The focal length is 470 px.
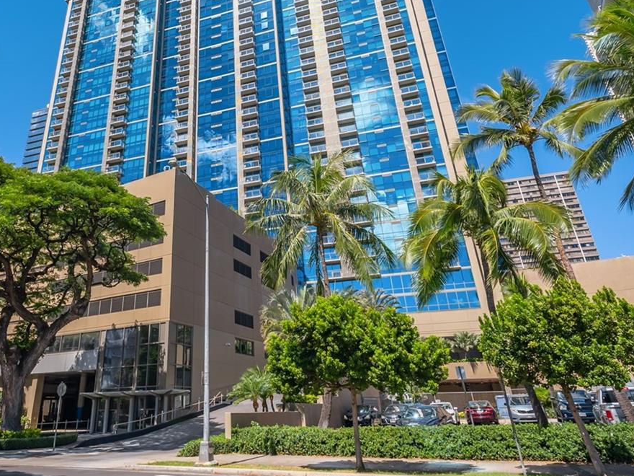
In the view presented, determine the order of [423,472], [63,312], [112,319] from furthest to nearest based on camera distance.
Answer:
[112,319] → [63,312] → [423,472]

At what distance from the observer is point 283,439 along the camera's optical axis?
2155cm

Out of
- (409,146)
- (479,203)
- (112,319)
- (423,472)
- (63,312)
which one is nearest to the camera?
(423,472)

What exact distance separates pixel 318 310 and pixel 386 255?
10.9m

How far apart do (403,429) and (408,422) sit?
28.3 ft

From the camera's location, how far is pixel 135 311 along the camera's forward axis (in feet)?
114

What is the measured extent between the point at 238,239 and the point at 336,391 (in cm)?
2870

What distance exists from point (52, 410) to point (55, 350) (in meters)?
7.69

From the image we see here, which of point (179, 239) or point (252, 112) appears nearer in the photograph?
point (179, 239)

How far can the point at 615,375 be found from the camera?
14.3 metres

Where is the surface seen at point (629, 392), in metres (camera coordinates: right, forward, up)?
(16.32, 30.71, -8.02)

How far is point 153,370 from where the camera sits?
33005mm

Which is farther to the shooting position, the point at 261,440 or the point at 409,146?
the point at 409,146

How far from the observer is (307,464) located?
18.4 meters

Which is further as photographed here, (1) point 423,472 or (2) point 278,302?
(2) point 278,302

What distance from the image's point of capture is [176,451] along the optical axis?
23.5m

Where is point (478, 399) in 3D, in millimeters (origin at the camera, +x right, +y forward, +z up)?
(17655, 62243, -18092)

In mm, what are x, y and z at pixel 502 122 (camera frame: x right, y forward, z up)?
(8360, 23654, 5554)

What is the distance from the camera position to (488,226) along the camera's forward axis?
21760 mm

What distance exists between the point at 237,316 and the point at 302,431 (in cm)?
2271

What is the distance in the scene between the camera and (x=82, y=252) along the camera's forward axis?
83.6ft

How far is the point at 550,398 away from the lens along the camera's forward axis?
2624cm

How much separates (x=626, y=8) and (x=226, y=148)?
63526 mm
